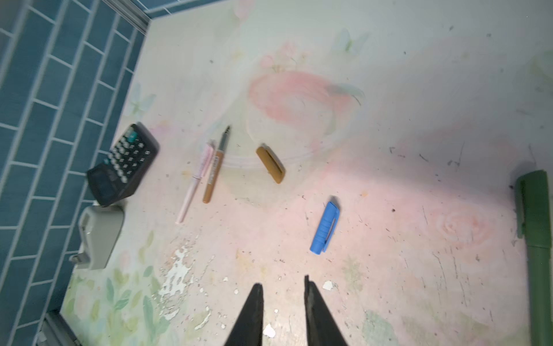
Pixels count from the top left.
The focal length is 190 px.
Input: Discarding the one that sits lower in the picture, which of the blue cap located at column 325, row 228 or the gold pen located at column 215, row 171 is kept?
Output: The gold pen.
Input: If a robot sorting these two by position mixed up its rule and ordered them right-to-left instead of left-to-right, which comes first, the blue cap located at column 325, row 228 or the gold pen located at column 215, row 171?
Output: The blue cap.
Input: If a tool must reach the pale pink pen located at column 196, row 182 from the side facing the blue cap located at column 325, row 228, is that left or right, from the camera's view?
Output: Right.
Input: Suppose the image is mirrored top-to-bottom; is the gold pen located at column 215, row 171 then positioned lower in it than the blue cap located at column 325, row 228?
Output: Yes.
